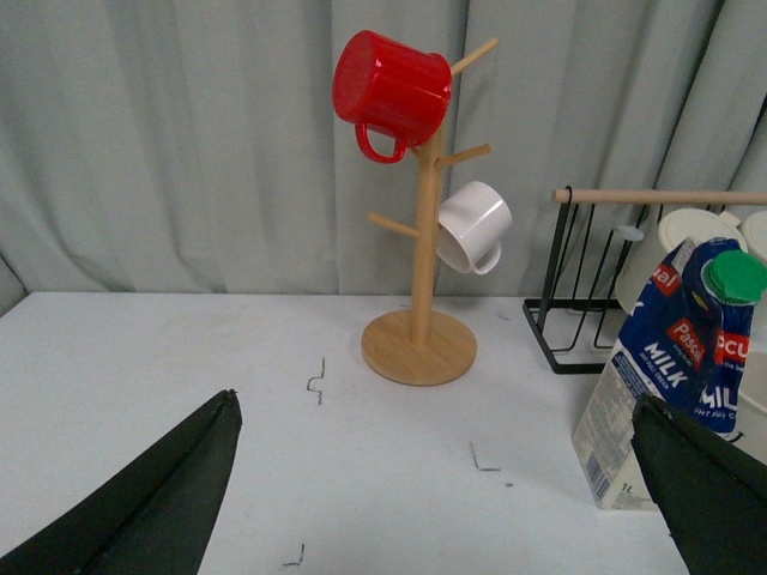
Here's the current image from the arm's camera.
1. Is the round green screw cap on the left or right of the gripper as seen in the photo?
That's right.
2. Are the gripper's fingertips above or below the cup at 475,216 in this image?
The gripper's fingertips appear below the cup at 475,216 in the image.
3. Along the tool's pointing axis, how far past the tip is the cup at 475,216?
About 35.8 centimetres along the axis.
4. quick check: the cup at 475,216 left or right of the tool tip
Should be right.
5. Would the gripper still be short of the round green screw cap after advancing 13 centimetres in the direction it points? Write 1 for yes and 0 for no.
1
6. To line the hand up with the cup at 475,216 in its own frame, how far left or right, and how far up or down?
The gripper should go 7.9 centimetres to the right and 9.5 centimetres down.
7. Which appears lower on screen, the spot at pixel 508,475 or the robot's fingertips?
In the image, the spot at pixel 508,475 appears lower than the robot's fingertips.
